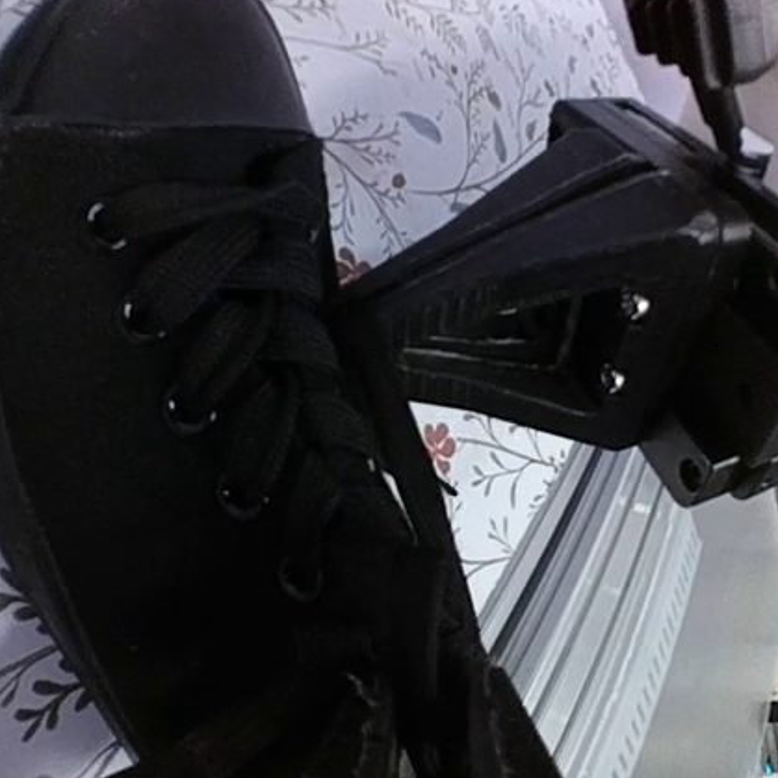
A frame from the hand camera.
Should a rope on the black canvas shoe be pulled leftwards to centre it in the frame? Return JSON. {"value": "no"}
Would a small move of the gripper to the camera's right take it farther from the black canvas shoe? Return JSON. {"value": "yes"}
